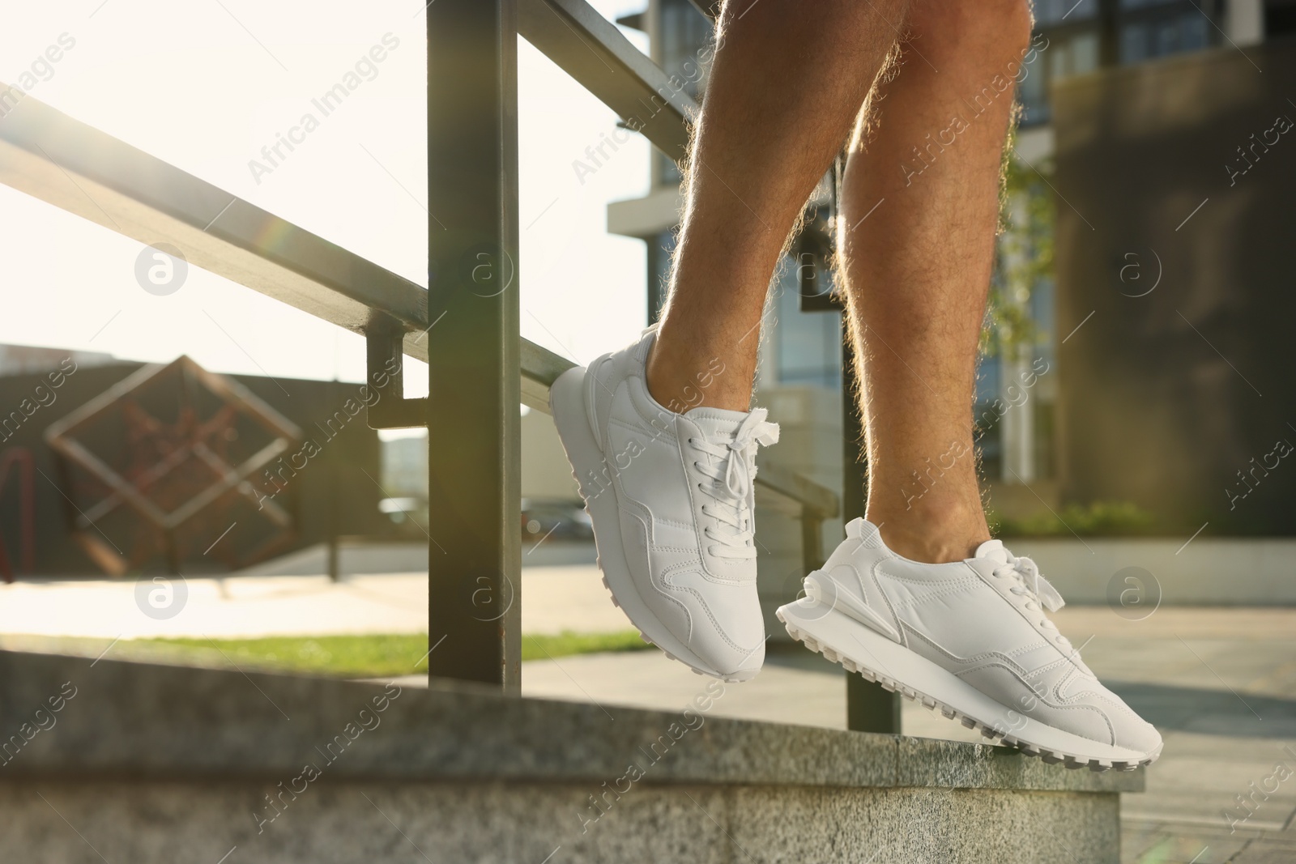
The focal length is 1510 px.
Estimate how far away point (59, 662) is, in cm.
56.3
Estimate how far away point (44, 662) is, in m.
0.562
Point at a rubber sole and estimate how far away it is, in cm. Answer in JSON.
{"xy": [944, 689], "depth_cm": 104.6}
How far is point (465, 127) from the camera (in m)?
0.919
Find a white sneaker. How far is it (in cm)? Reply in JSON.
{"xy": [967, 649], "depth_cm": 105.0}
